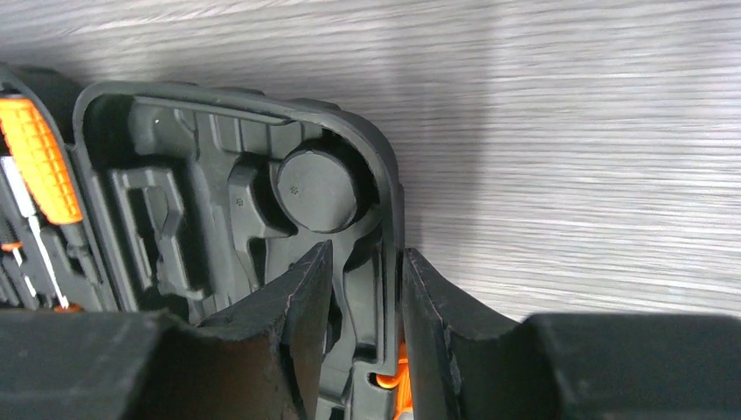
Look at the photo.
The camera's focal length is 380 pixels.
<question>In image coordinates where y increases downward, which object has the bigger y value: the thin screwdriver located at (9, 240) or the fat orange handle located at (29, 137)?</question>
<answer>the thin screwdriver</answer>
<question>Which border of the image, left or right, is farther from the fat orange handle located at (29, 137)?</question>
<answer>right</answer>
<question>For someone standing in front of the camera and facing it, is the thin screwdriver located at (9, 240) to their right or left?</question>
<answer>right</answer>
